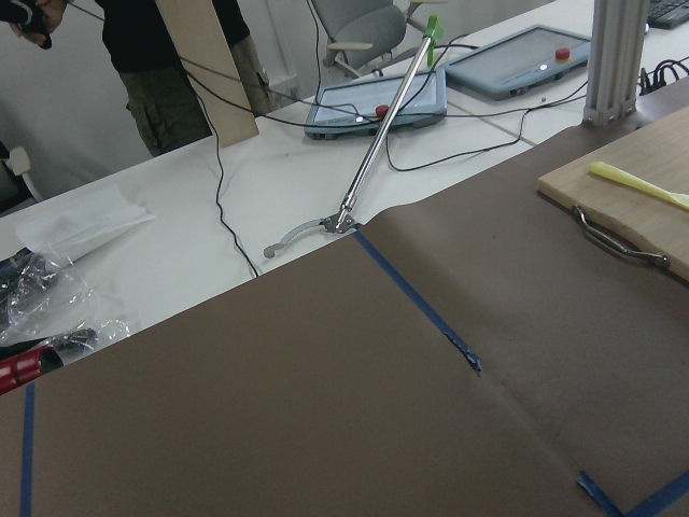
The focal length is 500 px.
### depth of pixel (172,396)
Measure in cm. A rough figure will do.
49 centimetres

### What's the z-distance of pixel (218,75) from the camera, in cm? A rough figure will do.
103 centimetres

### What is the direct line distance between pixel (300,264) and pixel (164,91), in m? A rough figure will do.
0.99 metres

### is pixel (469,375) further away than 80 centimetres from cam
no

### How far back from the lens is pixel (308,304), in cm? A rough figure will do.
54 centimetres

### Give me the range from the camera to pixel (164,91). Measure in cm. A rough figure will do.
135 centimetres

